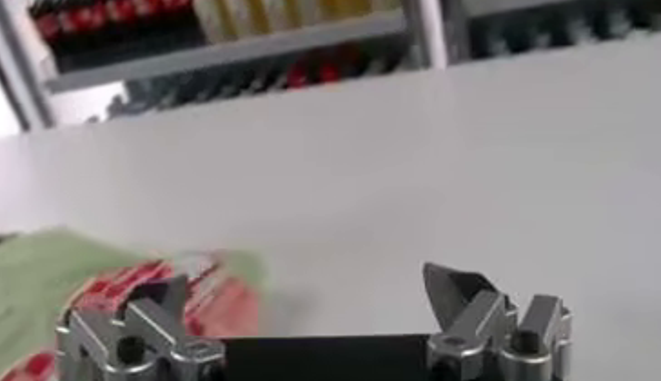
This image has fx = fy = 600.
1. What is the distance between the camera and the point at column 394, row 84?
24.3 inches
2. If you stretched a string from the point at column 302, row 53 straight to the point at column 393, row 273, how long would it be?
42.8 inches
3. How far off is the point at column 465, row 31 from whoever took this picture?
42.9 inches
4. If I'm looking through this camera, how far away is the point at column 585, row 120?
18.3 inches
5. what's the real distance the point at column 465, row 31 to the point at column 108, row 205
30.2 inches
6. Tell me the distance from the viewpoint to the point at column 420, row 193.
17.2 inches
